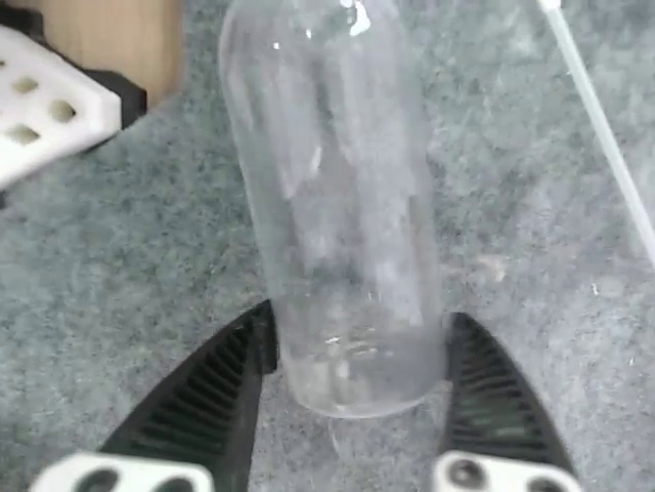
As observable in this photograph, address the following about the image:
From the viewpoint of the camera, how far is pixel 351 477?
0.517 ft

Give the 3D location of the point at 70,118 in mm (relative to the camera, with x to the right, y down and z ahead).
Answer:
(-63, -30, 109)

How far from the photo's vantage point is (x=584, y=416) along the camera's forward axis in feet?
0.539

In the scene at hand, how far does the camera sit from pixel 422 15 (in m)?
0.125

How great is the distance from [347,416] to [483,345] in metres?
0.056

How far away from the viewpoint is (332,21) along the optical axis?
12.0cm

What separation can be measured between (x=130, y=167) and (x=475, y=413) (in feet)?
0.338

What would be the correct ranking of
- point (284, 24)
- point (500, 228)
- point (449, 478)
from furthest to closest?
point (500, 228), point (284, 24), point (449, 478)

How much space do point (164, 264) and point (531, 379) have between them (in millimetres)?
124

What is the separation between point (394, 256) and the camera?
130 mm

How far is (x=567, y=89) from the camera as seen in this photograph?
13.5cm

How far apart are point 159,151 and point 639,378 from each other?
175 millimetres

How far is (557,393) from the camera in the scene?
6.29 inches

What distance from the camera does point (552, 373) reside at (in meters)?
0.157

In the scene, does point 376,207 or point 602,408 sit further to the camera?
point 602,408

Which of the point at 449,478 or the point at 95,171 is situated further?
the point at 95,171

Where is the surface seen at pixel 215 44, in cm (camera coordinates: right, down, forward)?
(-3.2, -5.2, 12.0)

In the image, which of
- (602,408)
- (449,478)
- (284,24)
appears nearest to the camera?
(449,478)

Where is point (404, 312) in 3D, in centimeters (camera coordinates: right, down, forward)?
(1.9, 1.9, 13.3)

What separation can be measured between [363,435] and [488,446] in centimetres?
7.8

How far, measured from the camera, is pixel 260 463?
152 millimetres

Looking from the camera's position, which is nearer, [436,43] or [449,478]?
[449,478]

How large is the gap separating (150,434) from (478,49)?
12.4 cm
